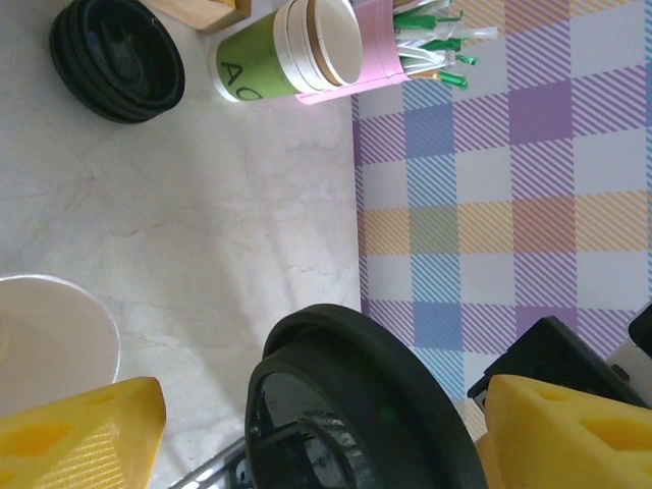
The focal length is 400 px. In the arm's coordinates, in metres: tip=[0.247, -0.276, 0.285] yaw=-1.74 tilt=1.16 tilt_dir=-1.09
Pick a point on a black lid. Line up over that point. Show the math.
Black lid: at (116, 58)
Going straight down, the gripper lands: left of the image
Offset right in the image ≈ 0.083 m
Offset up in the image ≈ 0.203 m
Image right, in the arm's axes = (cos(yaw), sin(yaw)) = (cos(-1.74), sin(-1.74)) = (-0.168, -0.986)
Image up, in the arm's axes = (-sin(yaw), cos(yaw)) = (0.986, -0.168)
Move = offset right · image right + offset up · image up = 0.083 · (-0.168, -0.986) + 0.203 · (0.986, -0.168) = (0.186, -0.116) m
New position = tip + move = (0.247, -0.276) + (0.186, -0.116) = (0.433, -0.392) m
Length of the move = √(0.186² + (-0.116)²) = 0.219 m
Already lined up (within 0.02 m)? 0.219 ≥ 0.02, so no
